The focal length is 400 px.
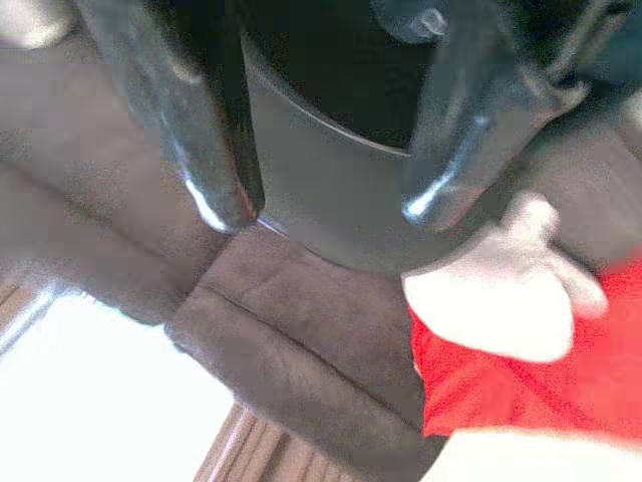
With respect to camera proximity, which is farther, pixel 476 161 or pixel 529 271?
pixel 529 271

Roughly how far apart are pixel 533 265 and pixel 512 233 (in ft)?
0.20

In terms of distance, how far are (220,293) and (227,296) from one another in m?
0.02

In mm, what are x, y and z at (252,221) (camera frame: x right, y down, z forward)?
(-15, -5, 91)

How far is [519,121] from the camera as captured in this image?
0.06m

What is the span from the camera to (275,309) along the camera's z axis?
84.0 cm

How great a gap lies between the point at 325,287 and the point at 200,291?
262 mm

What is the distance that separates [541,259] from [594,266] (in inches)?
5.56

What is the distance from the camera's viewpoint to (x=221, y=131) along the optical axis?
63mm

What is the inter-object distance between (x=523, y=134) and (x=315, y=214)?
29.4 centimetres

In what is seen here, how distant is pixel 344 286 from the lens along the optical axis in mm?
864

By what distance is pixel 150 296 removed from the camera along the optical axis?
0.81 meters

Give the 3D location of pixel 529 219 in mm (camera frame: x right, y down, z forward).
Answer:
(312, -38, 592)

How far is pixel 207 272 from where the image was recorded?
83.7cm

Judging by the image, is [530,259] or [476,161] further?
[530,259]

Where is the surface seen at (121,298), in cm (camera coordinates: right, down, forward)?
(-39.5, 10.7, 79.1)

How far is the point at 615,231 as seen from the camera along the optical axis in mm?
596

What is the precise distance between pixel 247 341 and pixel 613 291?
654 mm

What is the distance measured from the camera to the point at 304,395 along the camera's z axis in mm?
847

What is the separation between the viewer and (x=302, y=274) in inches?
33.41
